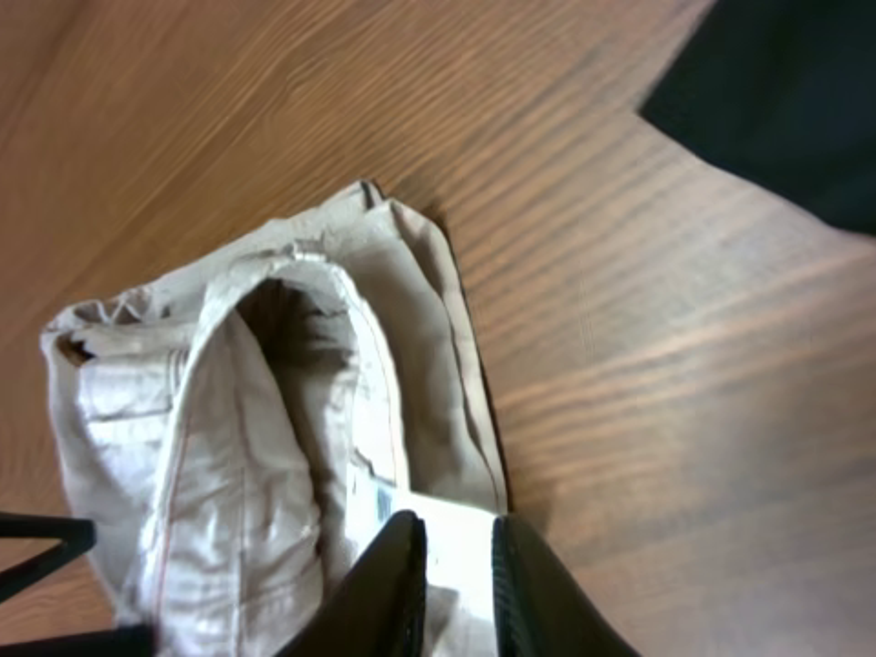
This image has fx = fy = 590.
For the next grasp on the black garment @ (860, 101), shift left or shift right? Right
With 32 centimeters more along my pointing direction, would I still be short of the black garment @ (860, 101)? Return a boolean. False
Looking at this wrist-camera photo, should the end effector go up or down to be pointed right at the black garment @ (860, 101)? Up
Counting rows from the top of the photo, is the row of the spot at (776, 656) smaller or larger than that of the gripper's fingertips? Larger
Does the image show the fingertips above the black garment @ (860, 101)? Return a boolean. False
